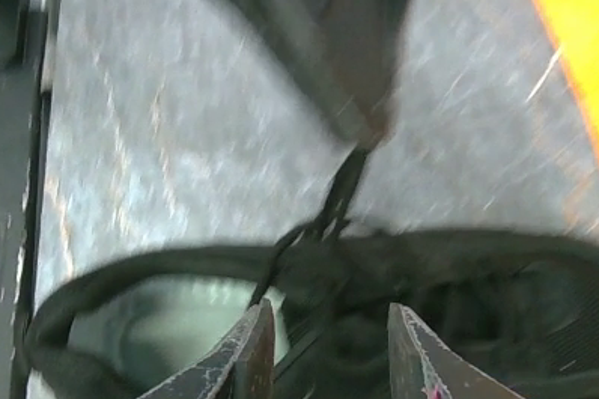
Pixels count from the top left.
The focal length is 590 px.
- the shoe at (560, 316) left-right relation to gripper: Right
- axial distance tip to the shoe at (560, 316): 0.048 meters
